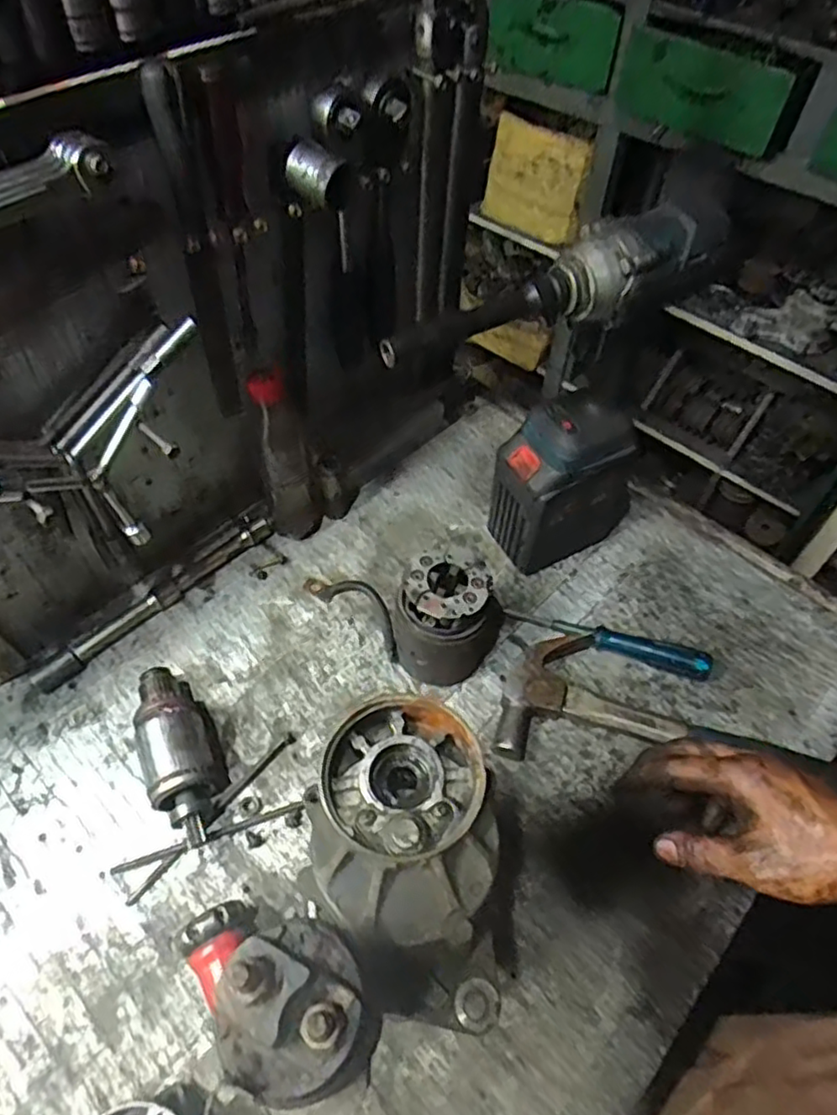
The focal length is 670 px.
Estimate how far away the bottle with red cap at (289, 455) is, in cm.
62.8
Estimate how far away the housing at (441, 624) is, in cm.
58.8
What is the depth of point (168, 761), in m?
0.516
